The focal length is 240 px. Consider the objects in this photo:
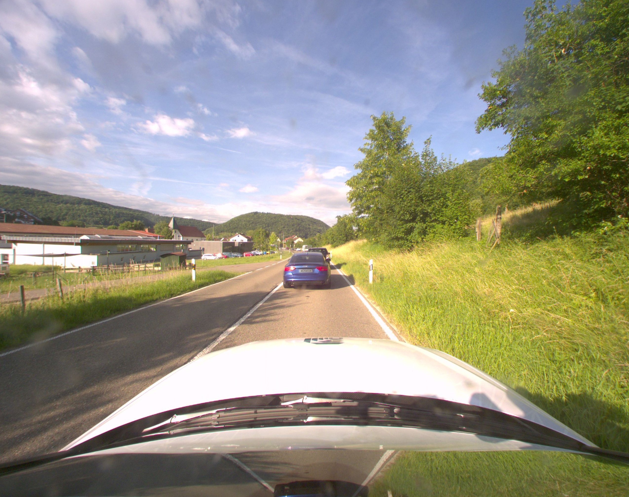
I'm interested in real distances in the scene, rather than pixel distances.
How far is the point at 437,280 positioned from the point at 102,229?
95510mm

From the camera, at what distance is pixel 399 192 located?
16506 mm

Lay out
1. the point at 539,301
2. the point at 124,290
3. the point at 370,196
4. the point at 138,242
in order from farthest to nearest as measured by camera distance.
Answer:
the point at 138,242 → the point at 370,196 → the point at 124,290 → the point at 539,301

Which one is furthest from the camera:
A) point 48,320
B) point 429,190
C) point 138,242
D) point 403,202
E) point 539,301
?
point 138,242

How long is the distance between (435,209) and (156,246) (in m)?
65.6

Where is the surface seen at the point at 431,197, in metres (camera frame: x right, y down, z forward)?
(8.01, -3.41, 16.07)

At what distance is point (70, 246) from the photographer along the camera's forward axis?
142ft

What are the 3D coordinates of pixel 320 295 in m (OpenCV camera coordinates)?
(0.23, 1.57, 8.05)

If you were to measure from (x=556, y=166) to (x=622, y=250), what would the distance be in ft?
7.25

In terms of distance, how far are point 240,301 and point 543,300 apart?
6931mm

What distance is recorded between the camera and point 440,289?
19.8 feet

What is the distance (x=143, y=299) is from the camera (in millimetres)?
6926

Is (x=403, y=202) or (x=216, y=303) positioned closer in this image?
(x=216, y=303)

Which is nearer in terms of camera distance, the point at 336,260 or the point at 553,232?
the point at 553,232

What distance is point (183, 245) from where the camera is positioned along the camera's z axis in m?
71.1

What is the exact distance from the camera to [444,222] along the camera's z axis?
53.8 feet

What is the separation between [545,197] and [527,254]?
3.51 m

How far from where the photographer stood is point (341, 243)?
56774 millimetres

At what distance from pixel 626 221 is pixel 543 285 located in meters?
3.42

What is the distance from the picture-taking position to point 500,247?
784 cm

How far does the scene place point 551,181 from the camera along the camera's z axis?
5.98 meters

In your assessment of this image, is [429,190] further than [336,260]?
No

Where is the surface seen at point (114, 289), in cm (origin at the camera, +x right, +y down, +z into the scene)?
(-696, 139, 855)
